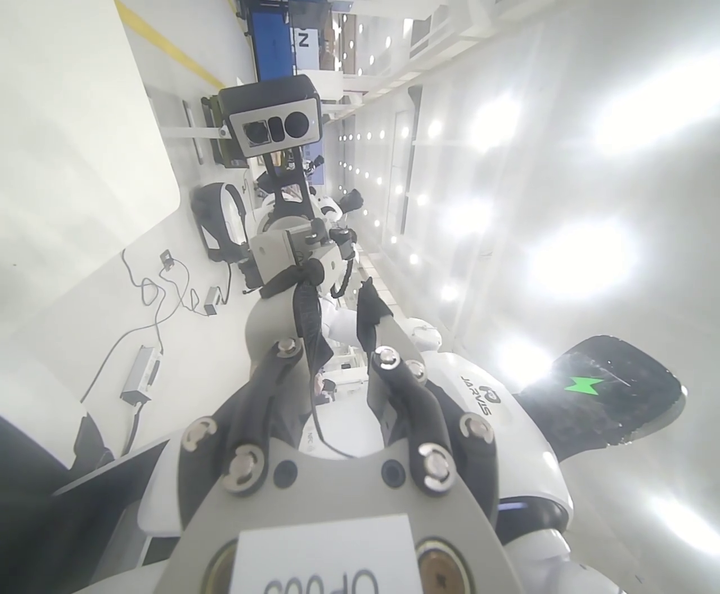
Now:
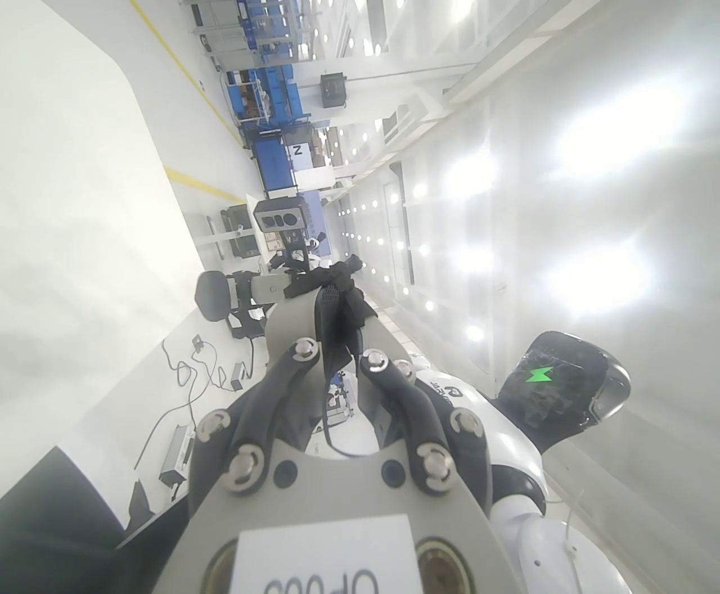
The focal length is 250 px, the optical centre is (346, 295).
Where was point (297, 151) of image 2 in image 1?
[303, 40]
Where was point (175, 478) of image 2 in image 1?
[139, 398]
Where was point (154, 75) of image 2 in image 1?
out of view
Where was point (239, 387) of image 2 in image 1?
[213, 313]
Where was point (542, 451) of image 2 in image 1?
[560, 461]
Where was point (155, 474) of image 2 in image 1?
[115, 393]
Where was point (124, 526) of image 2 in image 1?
[67, 466]
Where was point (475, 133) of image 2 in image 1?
[517, 68]
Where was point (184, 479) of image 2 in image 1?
[148, 401]
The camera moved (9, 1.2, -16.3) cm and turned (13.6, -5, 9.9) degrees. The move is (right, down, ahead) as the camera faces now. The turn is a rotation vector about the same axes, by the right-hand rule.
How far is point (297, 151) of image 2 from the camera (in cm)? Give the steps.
In image 1: (303, 40)
Lens distortion: small
With the camera's turn undone = (303, 40) rotated by (-13.6, 5, -9.9) degrees = (300, 148)
Parallax in x = 300 - 297 = 3 px, too small to triangulate
Estimated depth ≈ 620.2 cm
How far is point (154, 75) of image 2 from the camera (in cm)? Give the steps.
In image 1: out of view, so can't triangulate
Estimated depth ≈ 226.4 cm
